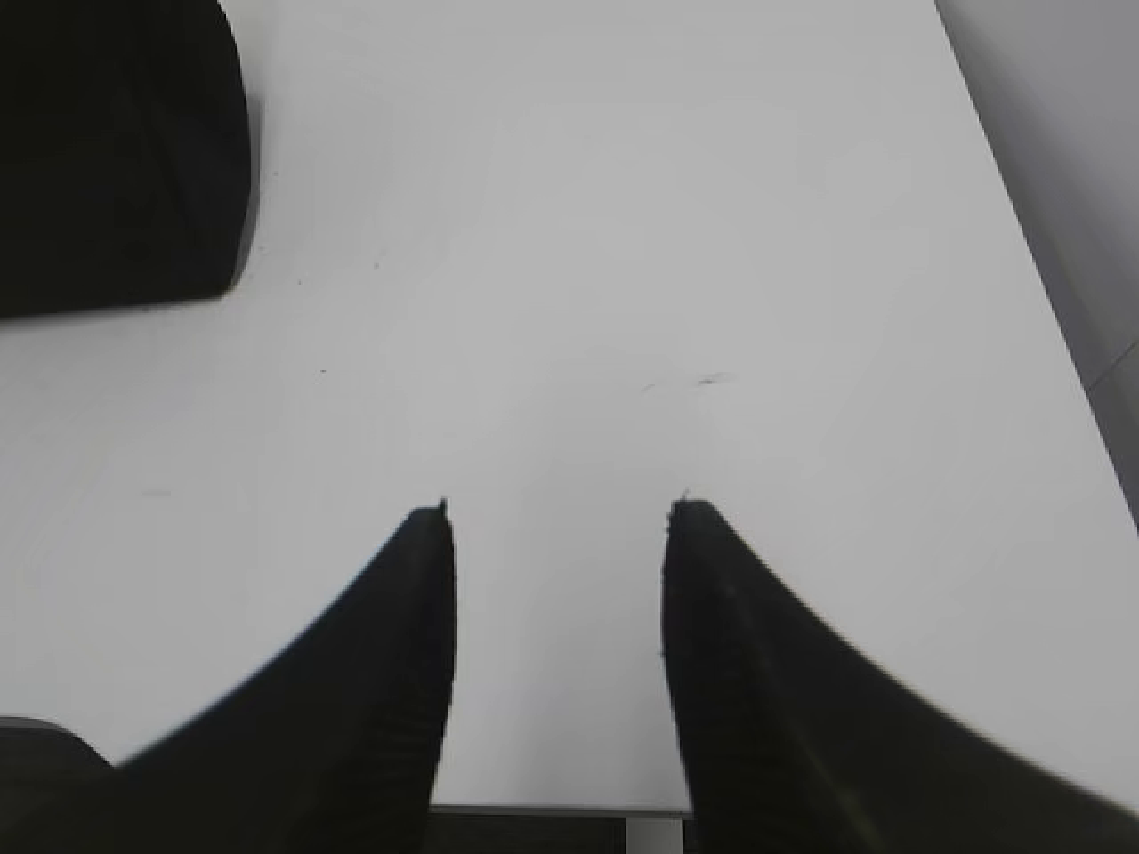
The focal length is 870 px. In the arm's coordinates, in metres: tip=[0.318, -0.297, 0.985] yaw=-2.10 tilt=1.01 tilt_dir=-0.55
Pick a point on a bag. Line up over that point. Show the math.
Bag: at (107, 161)
Where the gripper would land: (536, 813)
Error right in the picture: about -0.168 m
Error up in the picture: about 0.219 m
Picture right, in the arm's axes = (cos(yaw), sin(yaw)) = (cos(-2.10), sin(-2.10)) = (-0.505, -0.863)
Picture up, in the arm's axes = (-sin(yaw), cos(yaw)) = (0.863, -0.505)
Move = error right * picture right + error up * picture up = -0.168 * (-0.505, -0.863) + 0.219 * (0.863, -0.505) = (0.274, 0.034) m
Target = tip + move = (0.318, -0.297) + (0.274, 0.034) = (0.592, -0.263) m
Length of the move = sqrt(0.274^2 + 0.034^2) = 0.276 m
Already lined up (within 0.02 m)? 0.276 >= 0.02, so no
